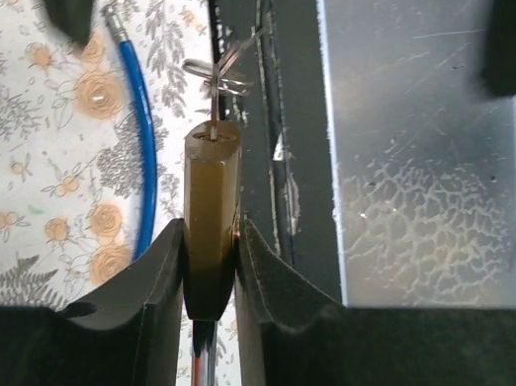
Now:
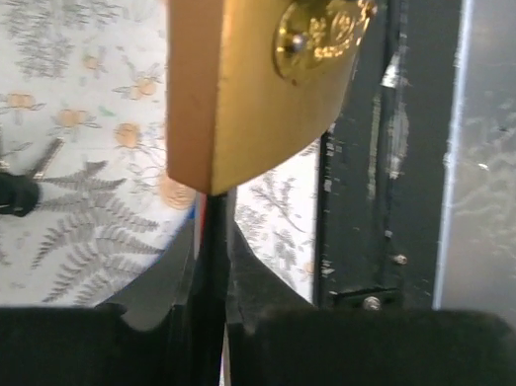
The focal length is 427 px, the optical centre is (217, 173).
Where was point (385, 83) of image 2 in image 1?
[275, 158]
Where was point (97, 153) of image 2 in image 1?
[29, 249]
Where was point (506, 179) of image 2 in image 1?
[382, 223]
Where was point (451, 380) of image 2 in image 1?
on the gripper
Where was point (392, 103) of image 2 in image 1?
[283, 173]
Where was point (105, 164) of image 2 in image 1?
[37, 258]
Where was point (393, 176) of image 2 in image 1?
[293, 233]
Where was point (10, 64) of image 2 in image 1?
out of view
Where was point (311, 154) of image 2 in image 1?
hidden
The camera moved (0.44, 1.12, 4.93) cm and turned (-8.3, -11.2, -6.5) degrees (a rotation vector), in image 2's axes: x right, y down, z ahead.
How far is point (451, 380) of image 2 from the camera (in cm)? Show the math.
Same point in image 1: it moves with the camera, so can't triangulate
Depth by eye ≈ 3.1 cm
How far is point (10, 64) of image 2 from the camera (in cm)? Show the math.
Same point in image 1: out of view, so can't triangulate
Depth by eye ≈ 28.7 cm
